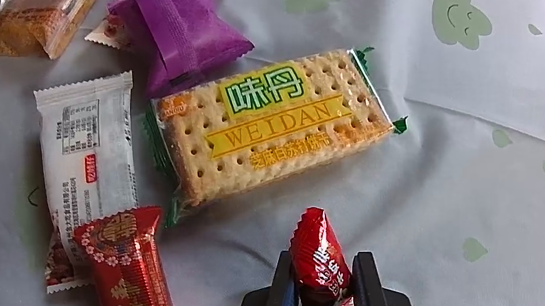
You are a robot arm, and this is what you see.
To slide the purple pack at [184, 31] away from the cracker pack at [269, 122], which way do I push it, left or right, from the camera's view?
Left
If the cracker pack at [269, 122] and the purple pack at [184, 31] were packed in a box in reverse order from how the photo shows them, which side would the purple pack at [184, 31] be on, left or right?
Right
